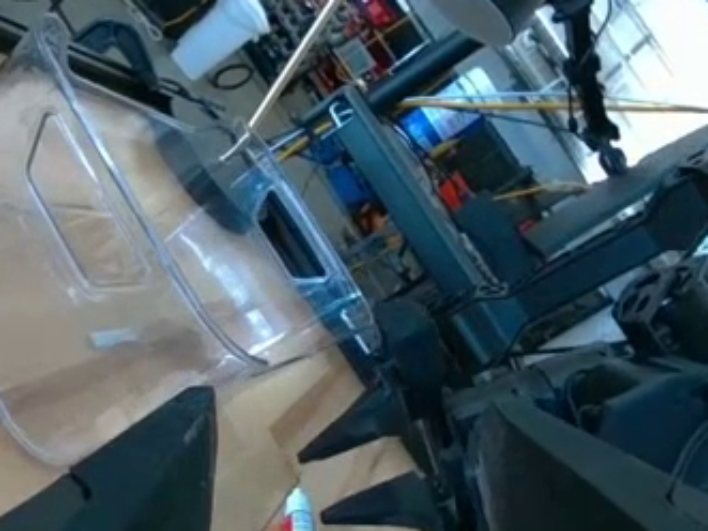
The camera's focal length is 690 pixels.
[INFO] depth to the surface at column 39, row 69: 26 centimeters
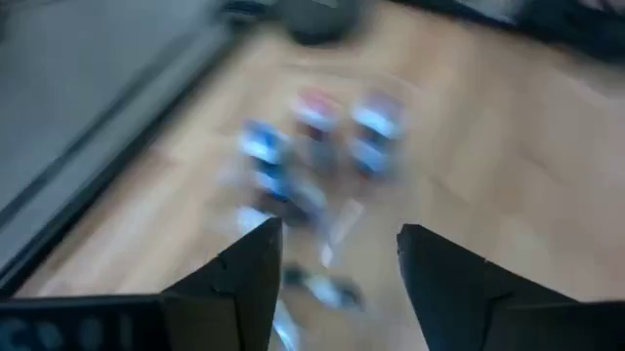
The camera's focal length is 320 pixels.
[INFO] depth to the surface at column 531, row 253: 31 centimeters
